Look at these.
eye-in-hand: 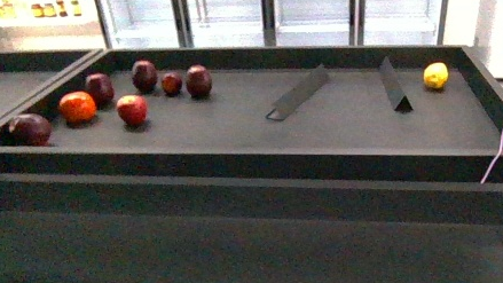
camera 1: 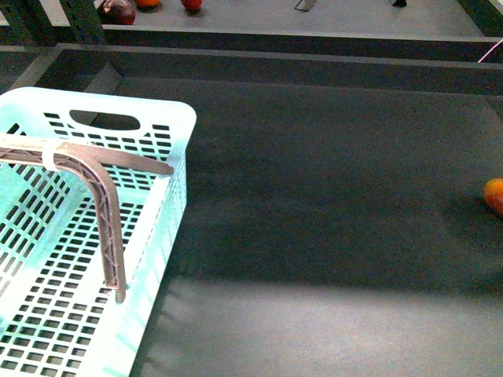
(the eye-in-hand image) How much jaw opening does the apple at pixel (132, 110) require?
0.071 m
